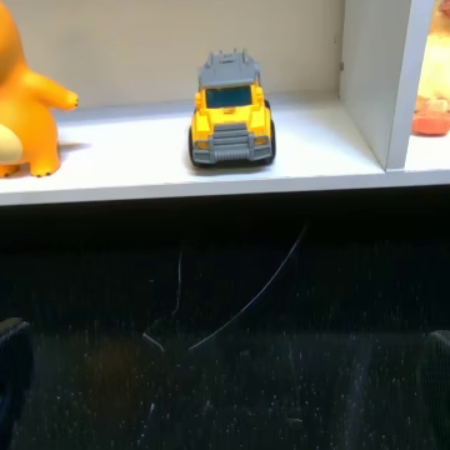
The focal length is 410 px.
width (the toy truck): 5.4 cm
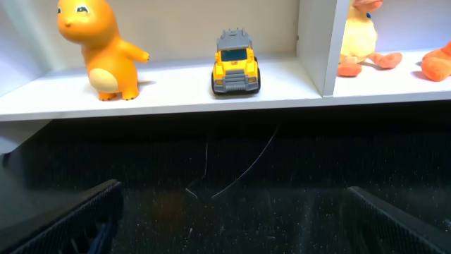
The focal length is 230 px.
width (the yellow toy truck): 5.2 cm
